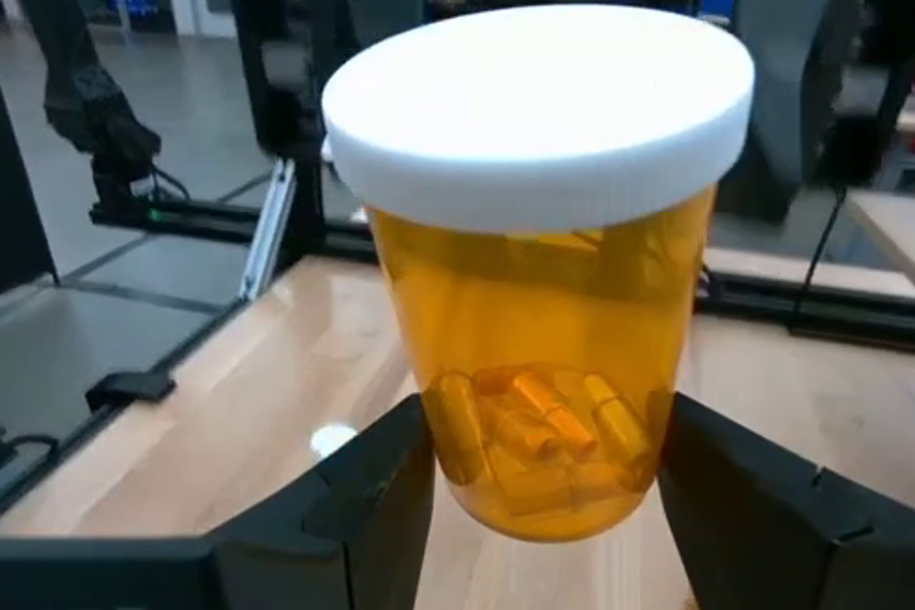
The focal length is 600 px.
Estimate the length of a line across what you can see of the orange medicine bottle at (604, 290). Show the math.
Real size ~ 6.4 cm
Opposite edges: (507, 9), (659, 446)
Size in the image = sqrt((659 - 507)**2 + (446 - 9)**2) = 463 px
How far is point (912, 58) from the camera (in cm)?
15.3
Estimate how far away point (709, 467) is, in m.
0.082
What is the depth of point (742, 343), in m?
0.571
